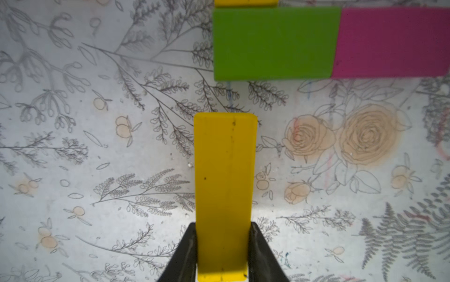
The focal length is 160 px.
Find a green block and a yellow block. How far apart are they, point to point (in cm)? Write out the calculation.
Green block: pixel (272, 43), depth ≈ 7.6 cm
Yellow block: pixel (224, 190), depth ≈ 7.7 cm
Offset across the image ≈ 7.0 cm
Depth offset = 7.7 − 7.6 = 0.1 cm
Total distance = √(offset across the image² + depth offset²) = √(7.0² + 0.1²) = 7.0 cm
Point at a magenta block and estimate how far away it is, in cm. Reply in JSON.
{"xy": [394, 42], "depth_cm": 7.7}
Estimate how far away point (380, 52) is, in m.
0.078
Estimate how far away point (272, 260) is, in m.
0.065
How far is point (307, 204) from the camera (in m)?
0.118
